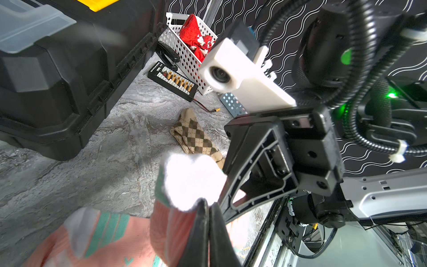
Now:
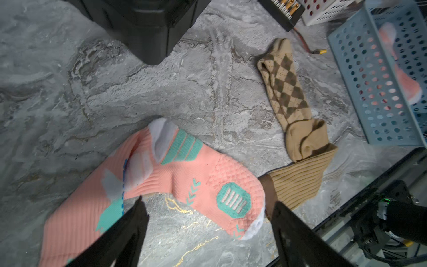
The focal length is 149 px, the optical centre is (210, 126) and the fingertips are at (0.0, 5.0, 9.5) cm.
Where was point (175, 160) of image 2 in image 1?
[100, 247]
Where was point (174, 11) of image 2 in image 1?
[79, 124]
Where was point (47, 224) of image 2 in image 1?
out of view
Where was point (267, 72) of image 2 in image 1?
[179, 135]
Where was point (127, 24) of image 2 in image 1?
[34, 144]
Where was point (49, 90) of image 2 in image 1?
out of view
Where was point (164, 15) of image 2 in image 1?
[69, 130]
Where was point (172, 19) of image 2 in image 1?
[78, 129]
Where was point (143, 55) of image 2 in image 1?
[55, 156]
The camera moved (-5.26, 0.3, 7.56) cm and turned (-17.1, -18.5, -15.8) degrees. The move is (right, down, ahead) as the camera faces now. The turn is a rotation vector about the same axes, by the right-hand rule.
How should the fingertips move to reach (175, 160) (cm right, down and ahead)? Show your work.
Same point in image 1: (100, 247)
Lens distortion: small
Without the rotation = (100, 247) rotated by (17.1, 18.5, 15.8) degrees = (156, 156)
Parallax in x = 156 - 175 = -19 px
Pixels from centre = 156 - 210 = -54 px
Depth = (focal length * move right - pixels from centre * move ahead) / parallax = (149 * (-5.26) - (-54) * 7.56) / (-19) = (-783.74 - (-408.24)) / (-19) = -375.5 / (-19) = 19.8 cm
Right of the camera ≈ -4.6 cm
Down from the camera ≈ 4.3 cm
Offset = (right, down, depth) - fingertips = (-4.6, 4.3, 19.8) - (0.0, 5.0, 9.5) = (-4.6, -0.7, 10.3) cm
Would the fingertips close on that exact spot? no
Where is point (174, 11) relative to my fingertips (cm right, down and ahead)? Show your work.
Same point in image 1: (79, 124)
Lens distortion: small, but non-square pixels can throw off triangulation
Estimated depth ≈ 14.2 cm
Right of the camera ≈ -3.4 cm
Down from the camera ≈ -10.2 cm
Offset = (right, down, depth) - fingertips = (-3.4, -10.2, 14.2) - (0.0, 5.0, 9.5) = (-3.4, -15.2, 4.7) cm
Would the fingertips close on that exact spot? no
